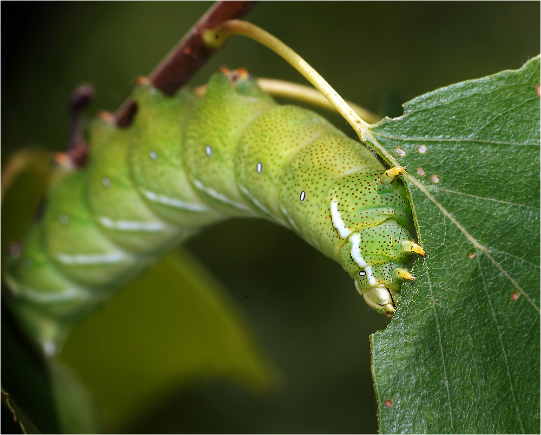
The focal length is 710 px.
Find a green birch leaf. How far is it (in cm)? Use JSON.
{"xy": [163, 343], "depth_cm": 8.8}
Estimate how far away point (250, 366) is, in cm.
8.6
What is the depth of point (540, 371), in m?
0.049
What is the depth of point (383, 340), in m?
0.049
